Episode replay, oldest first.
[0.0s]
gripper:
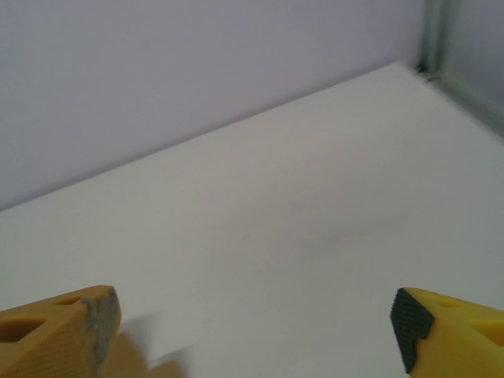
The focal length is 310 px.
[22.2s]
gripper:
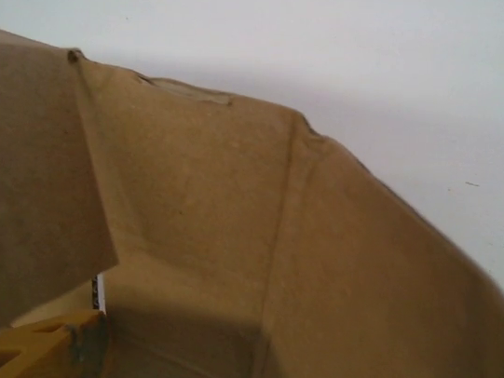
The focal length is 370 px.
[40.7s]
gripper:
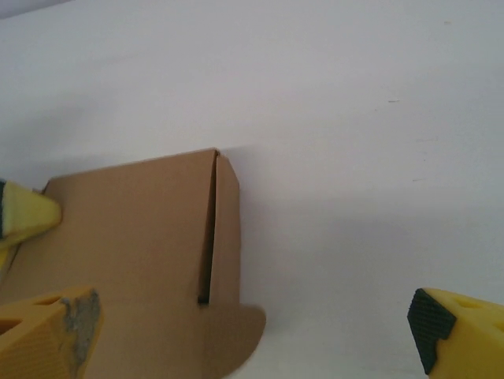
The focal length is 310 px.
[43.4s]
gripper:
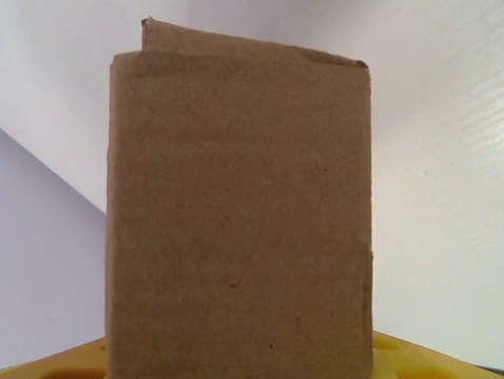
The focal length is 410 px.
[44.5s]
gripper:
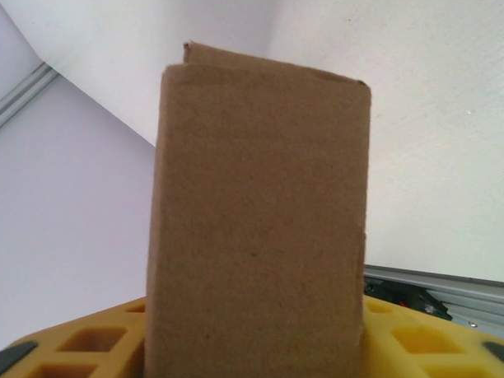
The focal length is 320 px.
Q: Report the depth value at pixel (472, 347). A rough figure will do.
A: Estimated at 61 mm.
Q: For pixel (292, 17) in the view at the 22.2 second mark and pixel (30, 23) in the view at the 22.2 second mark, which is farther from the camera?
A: Pixel (30, 23) in the view at the 22.2 second mark, I'd say.
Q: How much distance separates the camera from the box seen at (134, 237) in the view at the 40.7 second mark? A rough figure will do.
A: That's 192 mm.
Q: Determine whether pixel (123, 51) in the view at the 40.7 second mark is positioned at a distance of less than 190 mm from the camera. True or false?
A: false
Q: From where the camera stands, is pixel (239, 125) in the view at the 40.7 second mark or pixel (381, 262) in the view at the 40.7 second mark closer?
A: The closer one is pixel (381, 262) in the view at the 40.7 second mark.
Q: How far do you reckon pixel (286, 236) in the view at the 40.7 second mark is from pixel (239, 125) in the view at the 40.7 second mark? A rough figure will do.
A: Around 114 mm, point to point.
